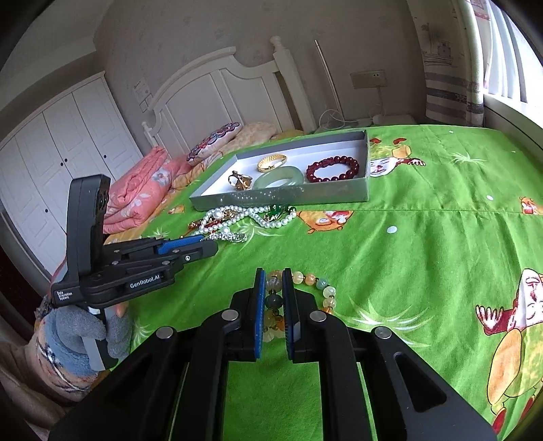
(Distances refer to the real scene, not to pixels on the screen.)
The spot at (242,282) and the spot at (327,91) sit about 42 in from each other.
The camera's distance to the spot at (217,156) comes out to 38 in.
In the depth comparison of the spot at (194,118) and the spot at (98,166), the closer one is the spot at (194,118).
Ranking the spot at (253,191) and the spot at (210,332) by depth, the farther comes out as the spot at (253,191).
